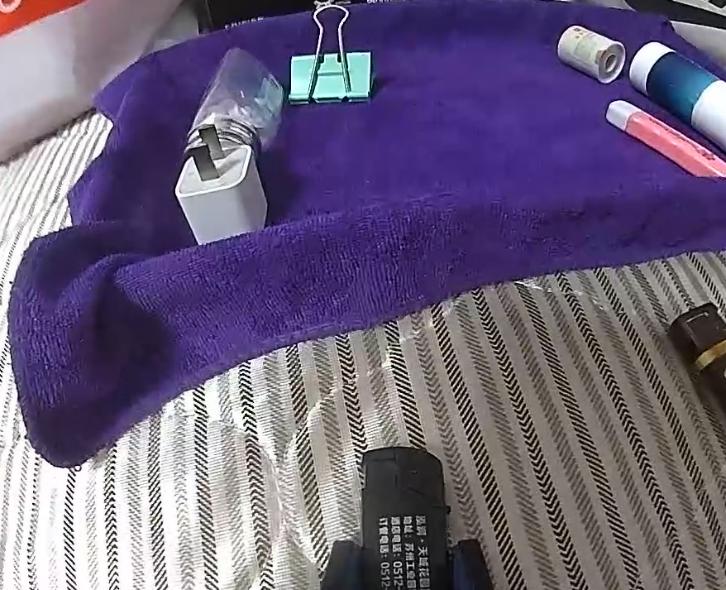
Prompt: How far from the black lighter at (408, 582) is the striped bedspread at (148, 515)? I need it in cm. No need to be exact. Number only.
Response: 8

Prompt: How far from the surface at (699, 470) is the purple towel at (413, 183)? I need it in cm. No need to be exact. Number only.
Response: 15

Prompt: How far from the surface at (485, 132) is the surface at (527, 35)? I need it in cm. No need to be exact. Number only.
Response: 13

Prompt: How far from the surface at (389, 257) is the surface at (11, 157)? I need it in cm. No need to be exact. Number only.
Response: 31

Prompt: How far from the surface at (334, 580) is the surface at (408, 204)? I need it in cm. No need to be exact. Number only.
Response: 10

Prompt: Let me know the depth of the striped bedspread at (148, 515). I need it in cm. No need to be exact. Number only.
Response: 13

